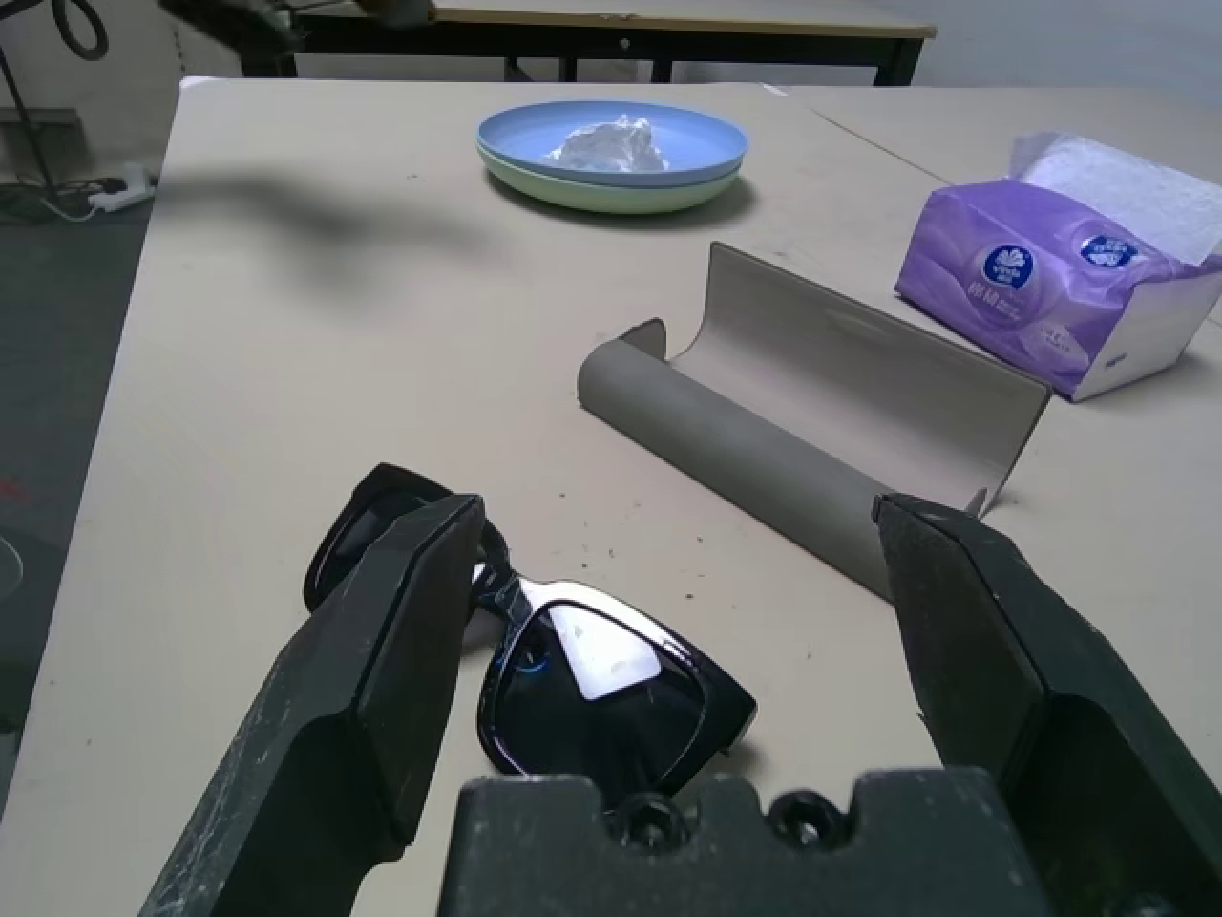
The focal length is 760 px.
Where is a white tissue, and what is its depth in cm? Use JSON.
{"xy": [1169, 209], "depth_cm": 34.0}
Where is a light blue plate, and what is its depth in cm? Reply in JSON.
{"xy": [701, 148], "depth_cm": 55.9}
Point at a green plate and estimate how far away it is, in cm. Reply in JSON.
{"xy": [600, 199], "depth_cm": 45.9}
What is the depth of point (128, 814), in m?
0.163
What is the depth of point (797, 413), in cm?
31.6
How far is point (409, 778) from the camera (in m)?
0.088
